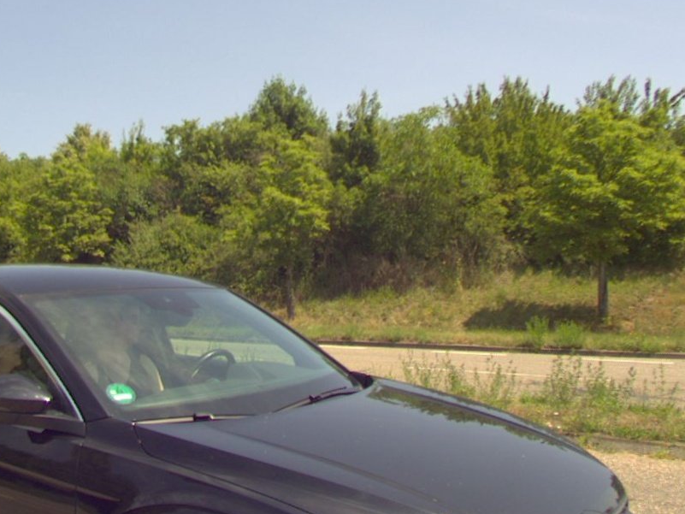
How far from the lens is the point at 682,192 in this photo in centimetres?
2579

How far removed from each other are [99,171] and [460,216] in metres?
14.9

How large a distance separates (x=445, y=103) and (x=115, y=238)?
14437 millimetres

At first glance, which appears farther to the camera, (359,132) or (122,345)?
(359,132)

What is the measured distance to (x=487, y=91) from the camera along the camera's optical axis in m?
35.9

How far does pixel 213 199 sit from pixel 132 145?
762 cm

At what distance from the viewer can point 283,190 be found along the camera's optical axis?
29.3 meters

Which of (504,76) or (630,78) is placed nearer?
(504,76)

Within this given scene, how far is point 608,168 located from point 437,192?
5.28m

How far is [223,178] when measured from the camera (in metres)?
34.0

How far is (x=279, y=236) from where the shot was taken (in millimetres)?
31365

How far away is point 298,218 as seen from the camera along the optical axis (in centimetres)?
2770

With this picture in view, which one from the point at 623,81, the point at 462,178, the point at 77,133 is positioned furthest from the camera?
the point at 77,133

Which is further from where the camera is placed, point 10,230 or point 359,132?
point 10,230

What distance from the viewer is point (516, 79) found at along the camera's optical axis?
3465 centimetres

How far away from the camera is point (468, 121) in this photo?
110ft

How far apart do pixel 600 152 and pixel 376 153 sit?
334 inches

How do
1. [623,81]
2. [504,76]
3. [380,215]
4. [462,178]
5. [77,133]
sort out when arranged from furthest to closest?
[77,133]
[623,81]
[504,76]
[462,178]
[380,215]

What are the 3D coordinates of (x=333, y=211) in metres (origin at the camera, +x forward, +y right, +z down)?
(32.07, -0.42, -1.63)

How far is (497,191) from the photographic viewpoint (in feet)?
104

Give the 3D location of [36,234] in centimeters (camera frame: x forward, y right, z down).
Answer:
(3221, -1205, -86)

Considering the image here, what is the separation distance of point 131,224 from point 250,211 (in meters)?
8.92

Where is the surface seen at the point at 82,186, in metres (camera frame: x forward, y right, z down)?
(32.48, -10.21, -2.70)
